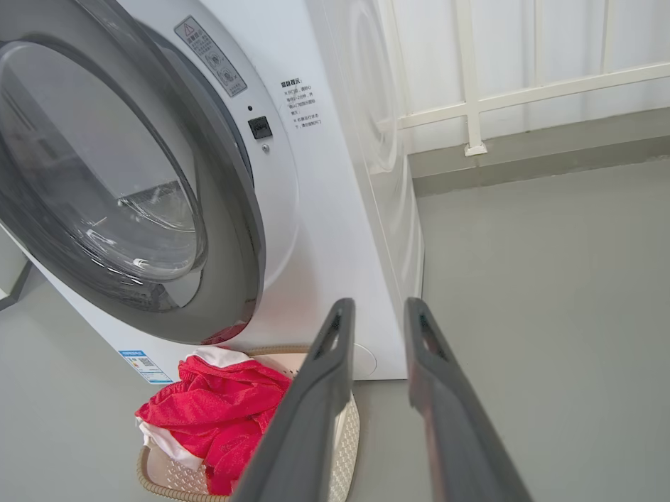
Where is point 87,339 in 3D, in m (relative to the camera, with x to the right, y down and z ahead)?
(-0.726, 0.260, 1.077)

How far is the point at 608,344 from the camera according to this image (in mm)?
524

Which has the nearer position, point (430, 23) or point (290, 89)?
point (290, 89)

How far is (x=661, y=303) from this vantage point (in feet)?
1.798

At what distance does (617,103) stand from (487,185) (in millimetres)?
593

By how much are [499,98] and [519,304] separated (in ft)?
2.576

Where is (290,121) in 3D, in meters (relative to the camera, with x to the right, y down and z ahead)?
(-0.047, -0.139, 0.381)

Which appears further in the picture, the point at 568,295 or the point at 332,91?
the point at 568,295

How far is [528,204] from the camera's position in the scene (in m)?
0.944

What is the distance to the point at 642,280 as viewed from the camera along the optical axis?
598 millimetres

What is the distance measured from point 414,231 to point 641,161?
0.825m

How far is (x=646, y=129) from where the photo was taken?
3.248 feet

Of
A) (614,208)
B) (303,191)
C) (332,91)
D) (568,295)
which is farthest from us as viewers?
(614,208)

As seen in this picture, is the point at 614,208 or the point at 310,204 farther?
the point at 614,208

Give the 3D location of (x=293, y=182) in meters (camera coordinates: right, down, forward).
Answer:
(-0.051, -0.085, 0.437)

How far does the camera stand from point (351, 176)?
0.400 m

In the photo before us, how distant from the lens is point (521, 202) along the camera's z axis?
0.959 m

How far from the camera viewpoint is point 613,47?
1.008m

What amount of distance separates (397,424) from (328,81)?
498 millimetres

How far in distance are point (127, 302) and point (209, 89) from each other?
0.354 metres

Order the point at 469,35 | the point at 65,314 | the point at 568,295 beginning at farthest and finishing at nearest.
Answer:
the point at 65,314 > the point at 469,35 > the point at 568,295

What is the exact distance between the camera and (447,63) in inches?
44.37

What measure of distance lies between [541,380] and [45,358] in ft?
4.234
